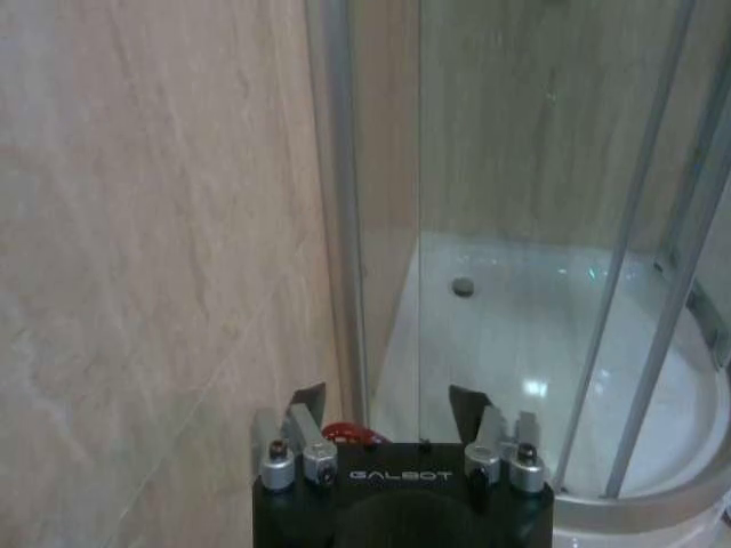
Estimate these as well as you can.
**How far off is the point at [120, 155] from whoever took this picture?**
23.8 cm

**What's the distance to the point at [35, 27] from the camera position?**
18.8 cm

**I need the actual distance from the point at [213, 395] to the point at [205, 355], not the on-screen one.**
3.6 cm

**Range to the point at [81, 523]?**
24.2 cm

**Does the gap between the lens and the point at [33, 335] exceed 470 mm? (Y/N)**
N

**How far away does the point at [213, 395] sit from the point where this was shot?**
35.5 cm

